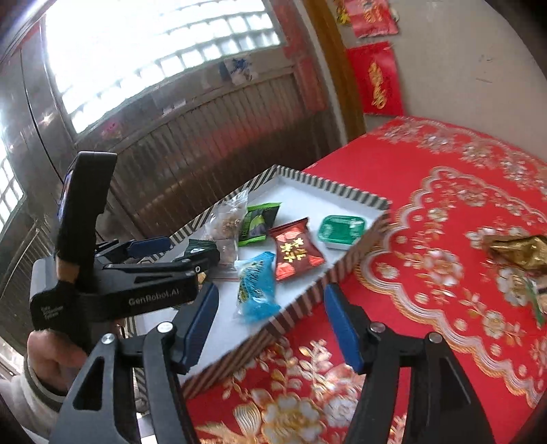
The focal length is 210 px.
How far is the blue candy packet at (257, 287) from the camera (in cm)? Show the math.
Actual size ≈ 3.7 cm
Endpoints: (238, 289), (275, 286)
Size in the image = sqrt((275 - 238)^2 + (289 - 286)^2) = 37 px
Distance from the camera = focal length * actual size / size in the image = 210 * 3.7 / 37 = 21.0 cm
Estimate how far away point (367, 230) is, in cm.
18.6
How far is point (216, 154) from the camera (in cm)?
50.9
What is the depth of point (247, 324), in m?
0.196
